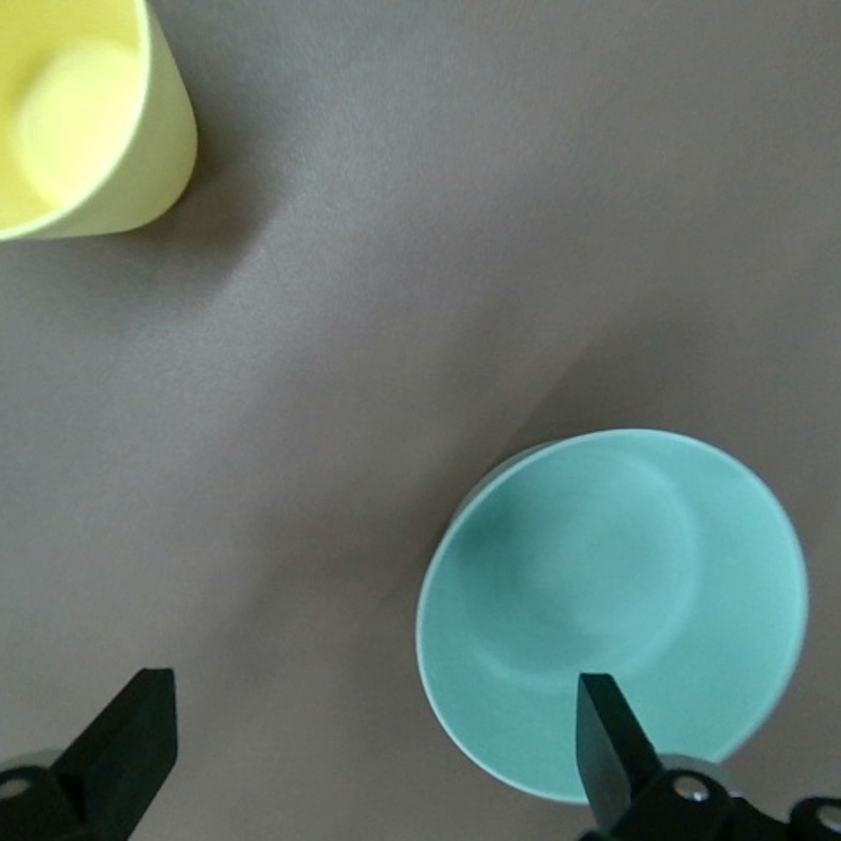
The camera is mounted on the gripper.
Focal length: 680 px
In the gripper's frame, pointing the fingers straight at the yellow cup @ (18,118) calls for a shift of 10.6 cm to the left and 14.8 cm up.
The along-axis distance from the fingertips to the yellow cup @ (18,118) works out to 4.2 cm.
